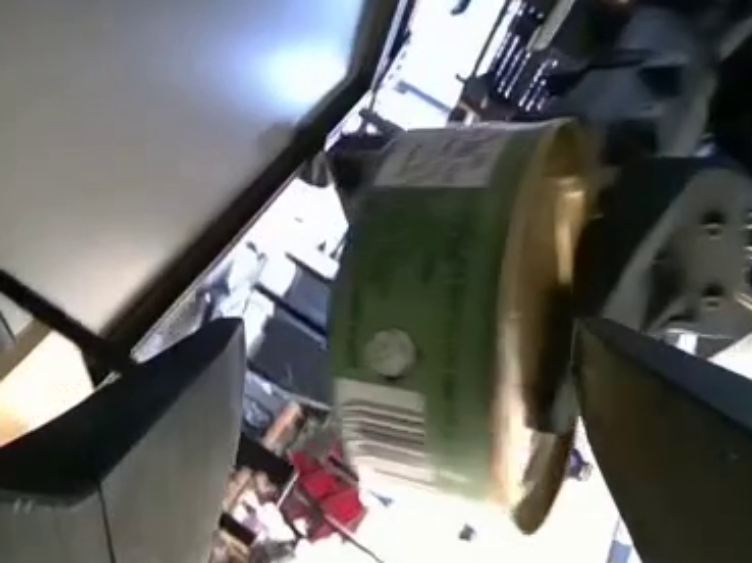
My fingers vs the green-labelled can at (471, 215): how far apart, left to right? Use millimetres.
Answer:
right: 15
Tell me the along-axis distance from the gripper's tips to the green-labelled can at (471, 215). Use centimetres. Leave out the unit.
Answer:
3.6
